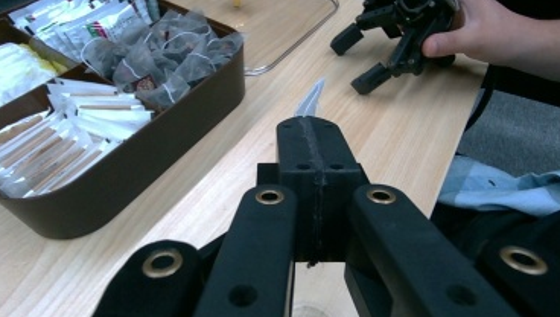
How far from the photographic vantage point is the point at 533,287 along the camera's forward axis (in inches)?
2.11

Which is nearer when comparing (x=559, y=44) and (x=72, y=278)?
(x=72, y=278)

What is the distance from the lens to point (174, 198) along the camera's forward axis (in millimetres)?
290

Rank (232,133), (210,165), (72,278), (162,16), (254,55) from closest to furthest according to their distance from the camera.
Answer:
(72,278), (210,165), (232,133), (162,16), (254,55)

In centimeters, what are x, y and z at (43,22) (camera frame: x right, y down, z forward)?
(-25.9, -14.9, 35.7)

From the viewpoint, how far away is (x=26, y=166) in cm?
24.2

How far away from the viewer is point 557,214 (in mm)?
293

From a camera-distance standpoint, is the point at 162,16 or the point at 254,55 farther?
the point at 254,55

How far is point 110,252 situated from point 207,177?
0.322 feet

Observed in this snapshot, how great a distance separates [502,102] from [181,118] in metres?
1.41

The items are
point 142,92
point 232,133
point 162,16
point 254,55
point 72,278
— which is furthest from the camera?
point 254,55

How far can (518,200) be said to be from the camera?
12.98 inches

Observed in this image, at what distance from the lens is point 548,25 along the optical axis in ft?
1.07

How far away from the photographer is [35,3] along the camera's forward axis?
0.37m

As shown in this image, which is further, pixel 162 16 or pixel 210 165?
pixel 162 16

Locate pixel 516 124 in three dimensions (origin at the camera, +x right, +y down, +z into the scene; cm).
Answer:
(89.1, -12.9, 122.8)

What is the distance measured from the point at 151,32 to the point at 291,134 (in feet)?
0.96

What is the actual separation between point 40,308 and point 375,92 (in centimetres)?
37.1

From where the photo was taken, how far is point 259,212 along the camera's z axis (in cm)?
7.4

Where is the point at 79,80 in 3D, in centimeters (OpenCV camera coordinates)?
(-19.5, -7.6, 31.9)

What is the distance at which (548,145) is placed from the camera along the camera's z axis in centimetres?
116.6

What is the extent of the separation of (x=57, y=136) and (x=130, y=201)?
0.08 m

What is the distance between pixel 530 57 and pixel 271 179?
1.200 ft
